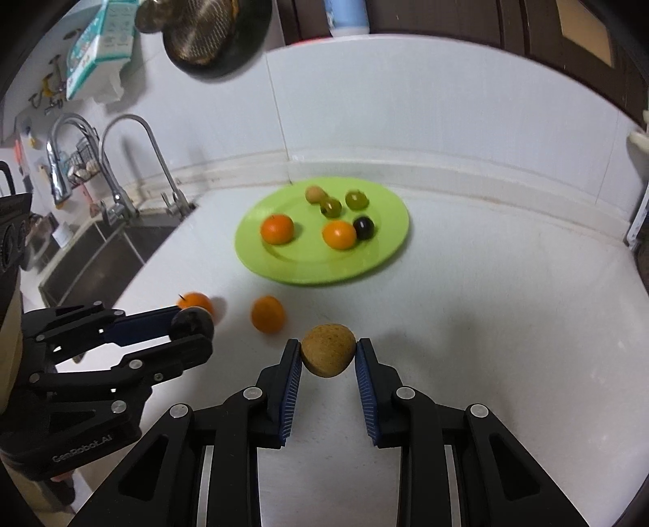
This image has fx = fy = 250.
Can you estimate how wide the tan fruit at (327, 355) actually is? I need it in inches. -> 0.9 in
Which lies at the greater depth: the tabletop at (507, 324) or the tan fruit at (327, 355)? -> The tabletop
